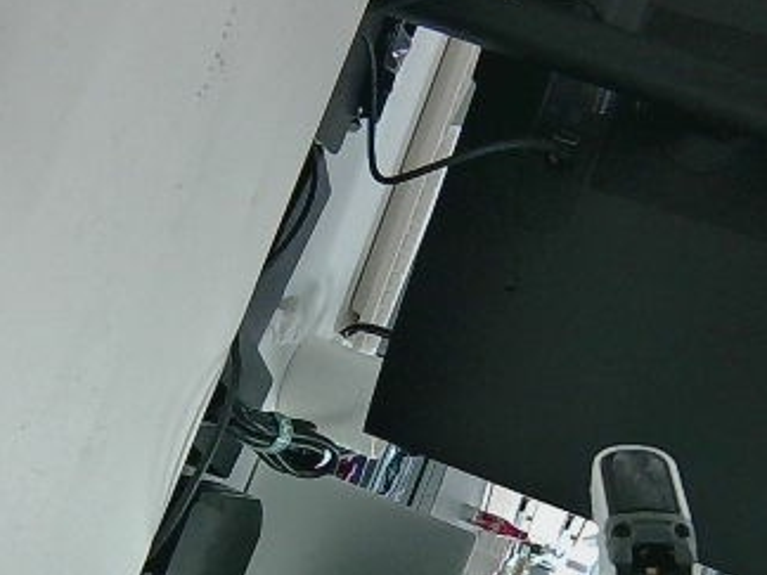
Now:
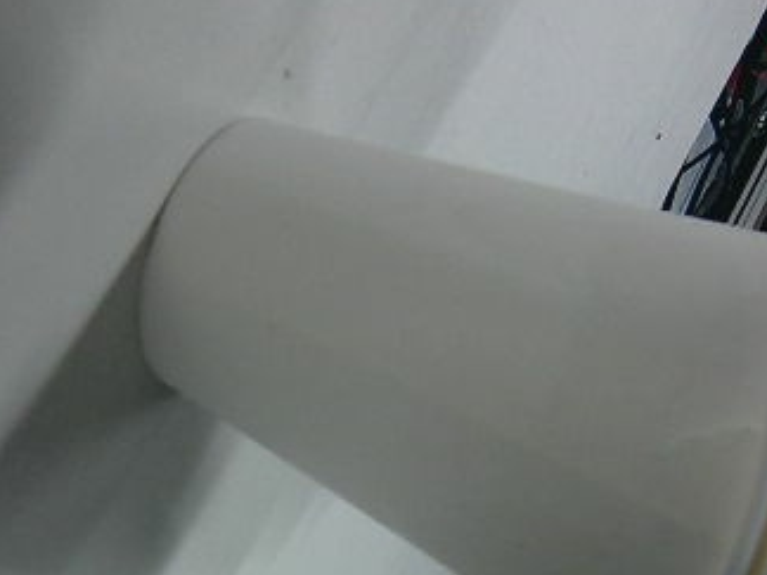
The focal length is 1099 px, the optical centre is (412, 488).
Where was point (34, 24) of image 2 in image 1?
out of view
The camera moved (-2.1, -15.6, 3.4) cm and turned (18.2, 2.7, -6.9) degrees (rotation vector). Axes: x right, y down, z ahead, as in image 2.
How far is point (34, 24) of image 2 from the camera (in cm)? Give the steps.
Same point in image 1: out of view, so can't triangulate
Depth ≈ 13.6 cm
